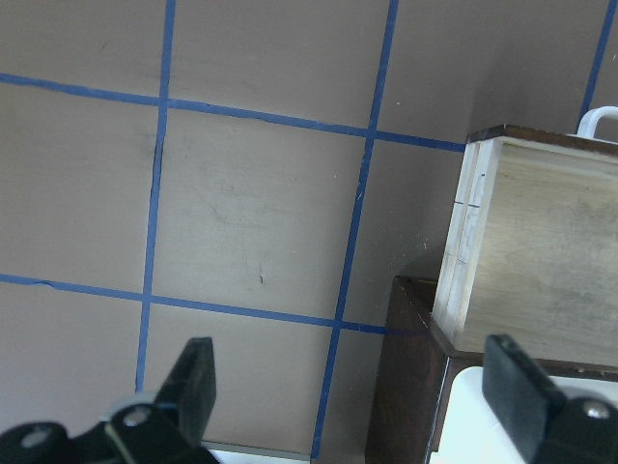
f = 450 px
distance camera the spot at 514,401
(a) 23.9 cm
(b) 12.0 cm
(b)
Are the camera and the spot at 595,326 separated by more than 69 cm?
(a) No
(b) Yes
(a)
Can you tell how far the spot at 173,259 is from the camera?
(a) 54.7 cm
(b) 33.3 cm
(a)
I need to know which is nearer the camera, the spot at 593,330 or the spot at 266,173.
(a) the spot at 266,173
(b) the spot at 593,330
(b)
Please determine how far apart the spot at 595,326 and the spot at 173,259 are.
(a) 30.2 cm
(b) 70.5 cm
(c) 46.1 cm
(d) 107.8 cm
(c)
